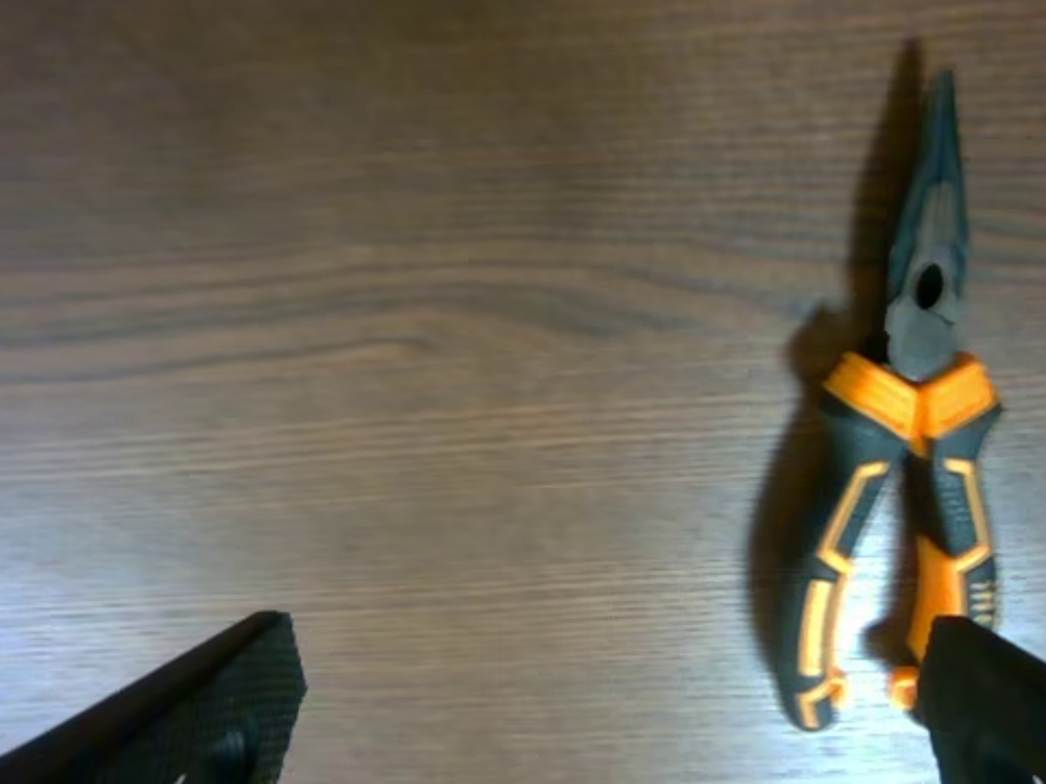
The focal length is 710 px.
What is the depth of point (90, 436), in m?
0.187
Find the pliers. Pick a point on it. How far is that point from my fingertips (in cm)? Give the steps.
Where the fingertips would meet: pixel (600, 649), depth ≈ 9.5 cm
Pliers: pixel (909, 403), depth ≈ 16.2 cm
Forward = object depth - fingertip depth = 16.2 - 9.5 = 6.7 cm
Right of the fingertips ≈ 7.1 cm
Down from the fingertips ≈ -3.1 cm
Total distance = sqrt(forward^2 + right^2 + down^2) = sqrt(6.7^2 + 7.1^2 + (-3.1)^2) = 10.2 cm
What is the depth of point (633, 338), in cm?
17.8
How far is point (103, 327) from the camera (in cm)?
17.9
